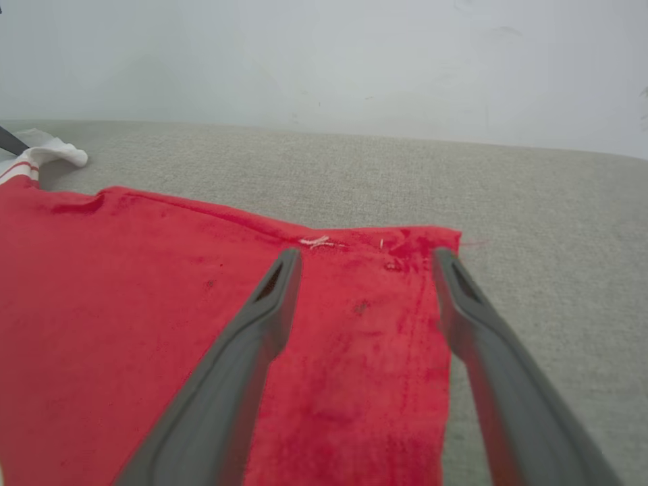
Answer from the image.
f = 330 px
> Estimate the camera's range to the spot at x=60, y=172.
Close to 275 mm.
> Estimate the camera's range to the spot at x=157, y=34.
Close to 456 mm.
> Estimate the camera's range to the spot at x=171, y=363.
Close to 145 mm.
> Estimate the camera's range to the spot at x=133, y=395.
Close to 137 mm.
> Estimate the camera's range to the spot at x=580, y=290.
Close to 159 mm.
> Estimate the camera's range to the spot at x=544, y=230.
Close to 194 mm.
